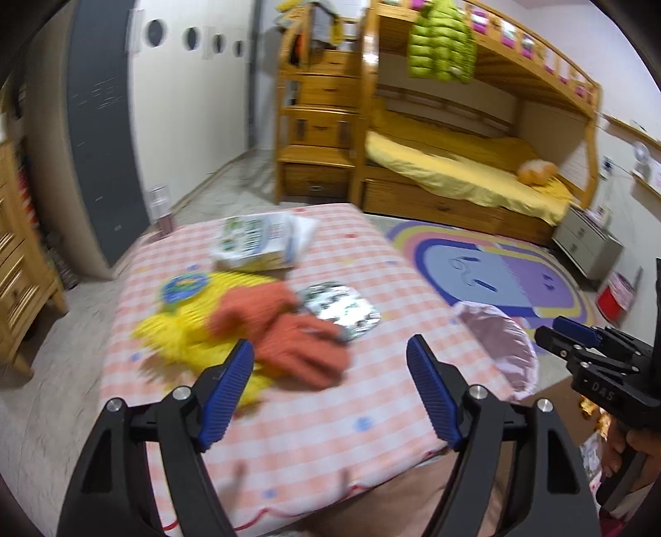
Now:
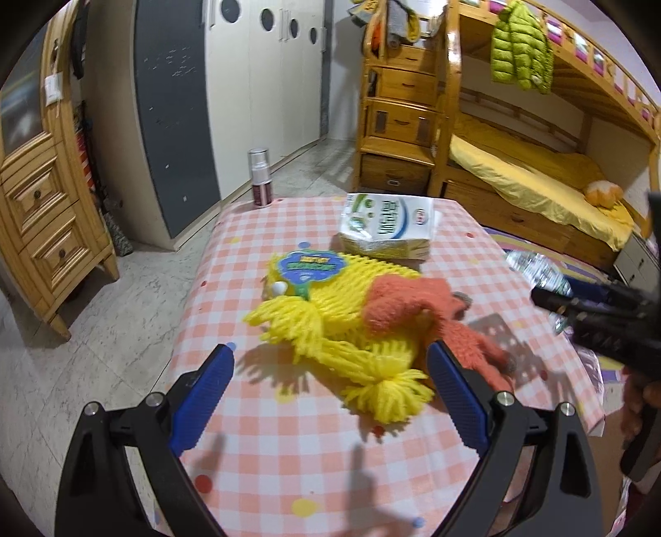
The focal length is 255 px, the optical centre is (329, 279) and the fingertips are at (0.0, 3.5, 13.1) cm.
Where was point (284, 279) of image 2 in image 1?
[162, 301]
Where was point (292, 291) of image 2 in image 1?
[164, 310]
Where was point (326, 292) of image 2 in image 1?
[189, 307]
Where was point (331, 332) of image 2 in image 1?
[197, 338]
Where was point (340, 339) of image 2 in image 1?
[201, 344]
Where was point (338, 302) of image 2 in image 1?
[196, 315]
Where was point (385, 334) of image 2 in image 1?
[222, 337]
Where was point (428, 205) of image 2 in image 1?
[285, 219]
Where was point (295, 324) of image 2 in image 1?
[159, 336]
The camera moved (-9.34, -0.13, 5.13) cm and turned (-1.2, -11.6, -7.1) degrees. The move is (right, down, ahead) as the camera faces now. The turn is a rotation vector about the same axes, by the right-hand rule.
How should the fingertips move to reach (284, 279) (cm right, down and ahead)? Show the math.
In image 1: (162, 301)
Lens distortion: too large to triangulate
Depth by eye ≈ 21.7 cm
Right of the camera = (x − centre x) × depth / focal length = (284 − 329) × 21.7 / 255 = -3.8 cm
Down from the camera = (y − centre y) × depth / focal length = (279 − 279) × 21.7 / 255 = 0.0 cm
From the fingertips = (right, down, depth) − fingertips = (-3.8, 0.0, 21.7) − (0.0, 3.5, 13.1) = (-3.8, -3.5, 8.6) cm
Between the fingers? no
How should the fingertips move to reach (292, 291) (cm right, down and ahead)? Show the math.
In image 1: (164, 310)
Lens distortion: too large to triangulate
Depth by eye ≈ 20.7 cm
Right of the camera = (x − centre x) × depth / focal length = (292 − 329) × 20.7 / 255 = -3.0 cm
Down from the camera = (y − centre y) × depth / focal length = (291 − 279) × 20.7 / 255 = 1.0 cm
From the fingertips = (right, down, depth) − fingertips = (-3.0, 1.0, 20.7) − (0.0, 3.5, 13.1) = (-3.0, -2.5, 7.6) cm
Between the fingers? no
